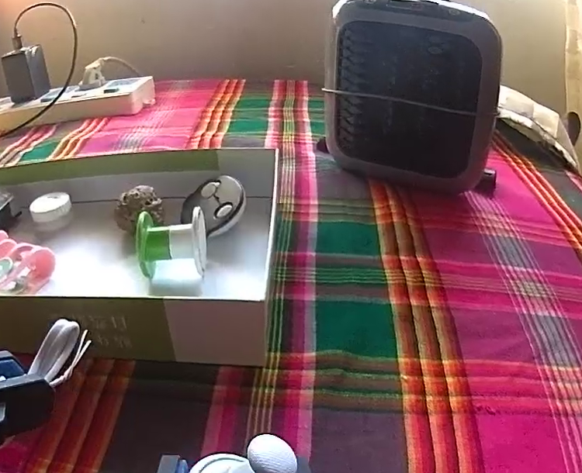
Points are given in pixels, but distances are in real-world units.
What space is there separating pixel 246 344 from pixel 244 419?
29 mm

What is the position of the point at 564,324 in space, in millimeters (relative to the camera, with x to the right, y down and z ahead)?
(145, 37, 220)

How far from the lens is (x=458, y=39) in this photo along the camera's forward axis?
267 millimetres

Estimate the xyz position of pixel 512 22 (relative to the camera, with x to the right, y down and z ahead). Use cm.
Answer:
(30.2, -30.5, 55.7)

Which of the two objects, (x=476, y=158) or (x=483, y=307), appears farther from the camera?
(x=476, y=158)

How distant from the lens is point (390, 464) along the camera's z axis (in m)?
0.153

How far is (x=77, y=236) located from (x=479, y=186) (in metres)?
0.283

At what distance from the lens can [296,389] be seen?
180mm

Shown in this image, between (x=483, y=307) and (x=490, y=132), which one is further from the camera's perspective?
(x=490, y=132)

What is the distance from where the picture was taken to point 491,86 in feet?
0.905

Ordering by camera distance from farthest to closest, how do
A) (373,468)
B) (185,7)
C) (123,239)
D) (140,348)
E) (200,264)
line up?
(185,7), (123,239), (200,264), (140,348), (373,468)

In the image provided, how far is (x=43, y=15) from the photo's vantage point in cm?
60.9

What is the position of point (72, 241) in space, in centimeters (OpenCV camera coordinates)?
(-12.9, -0.1, 26.6)

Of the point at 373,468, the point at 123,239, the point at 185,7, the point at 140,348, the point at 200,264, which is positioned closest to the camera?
the point at 373,468

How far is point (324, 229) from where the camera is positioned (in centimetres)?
28.1

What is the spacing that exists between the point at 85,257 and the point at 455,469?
0.215 m

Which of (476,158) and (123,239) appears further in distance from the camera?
(476,158)

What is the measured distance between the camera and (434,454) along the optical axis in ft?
0.511

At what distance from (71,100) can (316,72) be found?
32.3 cm

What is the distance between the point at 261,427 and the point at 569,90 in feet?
1.720

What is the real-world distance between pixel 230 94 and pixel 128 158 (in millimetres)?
270

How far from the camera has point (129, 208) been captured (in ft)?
0.832

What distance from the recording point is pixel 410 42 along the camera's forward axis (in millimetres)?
279
